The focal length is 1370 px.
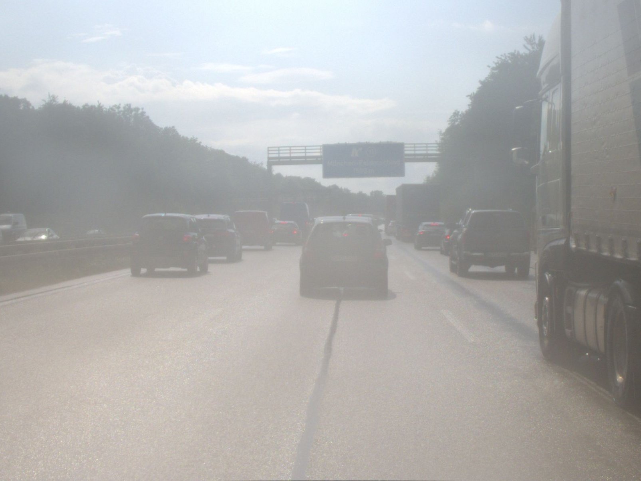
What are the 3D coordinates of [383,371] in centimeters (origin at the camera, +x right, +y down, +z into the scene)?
(63, 130, 1368)

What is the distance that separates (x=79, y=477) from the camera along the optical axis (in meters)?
8.00

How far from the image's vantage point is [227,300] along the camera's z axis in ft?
83.6

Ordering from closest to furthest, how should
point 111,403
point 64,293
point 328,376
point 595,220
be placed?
point 111,403, point 595,220, point 328,376, point 64,293

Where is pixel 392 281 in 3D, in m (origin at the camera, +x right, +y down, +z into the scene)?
(1.39, 0.78, 26.54)

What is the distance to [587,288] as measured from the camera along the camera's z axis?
43.7ft

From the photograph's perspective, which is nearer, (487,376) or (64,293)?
(487,376)

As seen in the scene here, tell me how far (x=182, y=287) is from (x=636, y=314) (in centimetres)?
2008

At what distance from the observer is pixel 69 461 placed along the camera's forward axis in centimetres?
863

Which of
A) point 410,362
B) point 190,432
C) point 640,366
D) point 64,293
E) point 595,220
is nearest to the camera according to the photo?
point 190,432

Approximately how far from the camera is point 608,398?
33.1 ft

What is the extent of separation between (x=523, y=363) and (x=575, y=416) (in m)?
3.74

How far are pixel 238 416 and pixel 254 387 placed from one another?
2.04m

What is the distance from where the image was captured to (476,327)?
19676 millimetres

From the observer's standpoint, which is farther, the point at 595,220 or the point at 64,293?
the point at 64,293

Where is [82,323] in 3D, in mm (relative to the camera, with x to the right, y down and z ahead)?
(-3439, 1191, 19837)

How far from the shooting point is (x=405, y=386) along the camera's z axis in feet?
41.7

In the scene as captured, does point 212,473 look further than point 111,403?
No

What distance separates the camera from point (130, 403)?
1112cm

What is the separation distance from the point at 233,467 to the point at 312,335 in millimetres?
9847

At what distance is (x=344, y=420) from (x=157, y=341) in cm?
691

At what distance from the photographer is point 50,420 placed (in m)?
10.2

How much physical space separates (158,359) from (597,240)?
16.6 feet
